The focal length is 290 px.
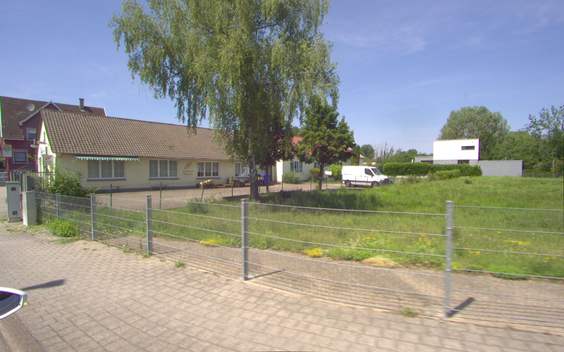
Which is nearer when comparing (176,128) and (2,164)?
(176,128)

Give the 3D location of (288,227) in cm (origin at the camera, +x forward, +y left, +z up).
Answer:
(793, -16, -122)

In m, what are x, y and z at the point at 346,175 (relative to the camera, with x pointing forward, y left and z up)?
(32.92, -7.37, 0.68)

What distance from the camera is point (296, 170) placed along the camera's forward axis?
39.7 m

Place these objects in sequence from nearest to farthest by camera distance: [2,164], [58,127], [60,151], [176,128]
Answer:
[60,151] < [58,127] < [176,128] < [2,164]

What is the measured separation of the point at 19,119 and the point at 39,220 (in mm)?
38761

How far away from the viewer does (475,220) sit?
41.4 feet

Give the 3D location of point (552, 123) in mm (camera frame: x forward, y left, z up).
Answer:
(56882, -53306, 10999)

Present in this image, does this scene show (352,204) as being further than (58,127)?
No

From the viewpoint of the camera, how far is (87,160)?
22.3m

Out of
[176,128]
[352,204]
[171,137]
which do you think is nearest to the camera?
[352,204]

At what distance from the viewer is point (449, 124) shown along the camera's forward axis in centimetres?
7396

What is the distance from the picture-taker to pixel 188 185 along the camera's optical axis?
28.2 m

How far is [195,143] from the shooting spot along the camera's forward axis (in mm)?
30768

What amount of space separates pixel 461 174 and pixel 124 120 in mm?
53465

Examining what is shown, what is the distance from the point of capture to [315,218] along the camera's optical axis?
11285 mm

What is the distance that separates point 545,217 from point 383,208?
639 cm

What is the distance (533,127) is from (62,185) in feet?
250

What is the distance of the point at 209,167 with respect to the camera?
98.5 feet

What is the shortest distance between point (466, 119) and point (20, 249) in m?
84.1

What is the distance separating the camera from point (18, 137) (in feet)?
116

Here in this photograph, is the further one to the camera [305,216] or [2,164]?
[2,164]

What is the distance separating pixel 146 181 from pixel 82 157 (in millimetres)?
5212
